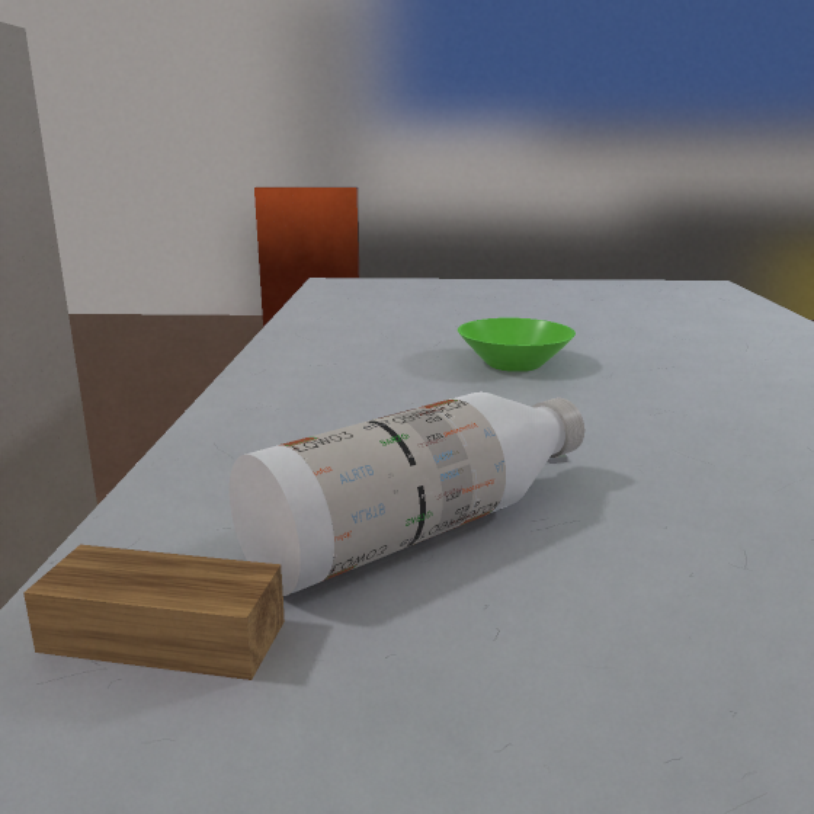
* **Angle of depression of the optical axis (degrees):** 19 deg
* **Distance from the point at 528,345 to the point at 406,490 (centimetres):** 28.8 cm
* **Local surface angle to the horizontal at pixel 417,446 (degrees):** 38 deg
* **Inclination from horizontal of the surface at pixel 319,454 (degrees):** 17 deg
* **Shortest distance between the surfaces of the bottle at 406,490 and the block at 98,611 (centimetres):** 0.6 cm
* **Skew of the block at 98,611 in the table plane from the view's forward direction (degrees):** 80 deg
